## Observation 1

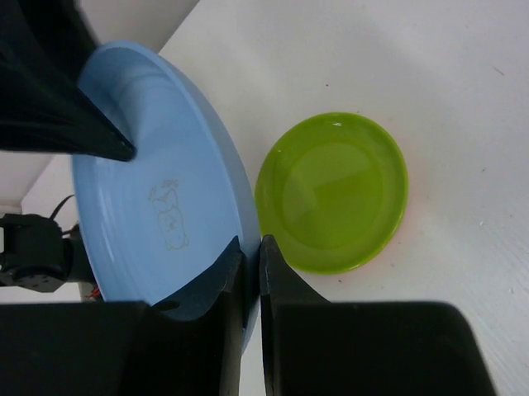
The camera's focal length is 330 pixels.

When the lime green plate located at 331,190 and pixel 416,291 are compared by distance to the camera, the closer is pixel 416,291.
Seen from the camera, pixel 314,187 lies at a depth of 317mm.
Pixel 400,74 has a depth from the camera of 302mm.
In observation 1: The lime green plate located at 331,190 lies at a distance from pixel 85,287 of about 425mm.
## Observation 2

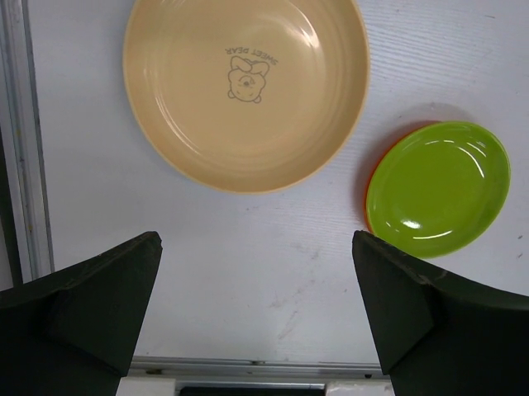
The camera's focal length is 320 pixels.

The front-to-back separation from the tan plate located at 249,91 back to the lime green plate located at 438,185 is 55mm.
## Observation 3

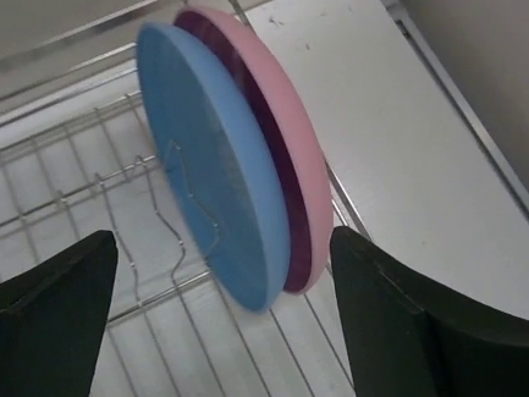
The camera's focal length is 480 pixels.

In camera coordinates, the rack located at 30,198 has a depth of 398mm.
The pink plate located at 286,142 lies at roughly 220mm from the camera.
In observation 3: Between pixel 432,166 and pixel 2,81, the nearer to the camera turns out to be pixel 2,81.
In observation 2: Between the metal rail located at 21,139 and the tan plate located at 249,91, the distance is 221mm.
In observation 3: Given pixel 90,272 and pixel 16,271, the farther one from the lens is pixel 16,271.
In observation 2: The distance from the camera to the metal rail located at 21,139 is 302mm.
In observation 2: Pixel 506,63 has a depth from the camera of 307mm.
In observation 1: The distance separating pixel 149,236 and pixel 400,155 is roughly 203mm.
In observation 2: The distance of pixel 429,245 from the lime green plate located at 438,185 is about 69mm.
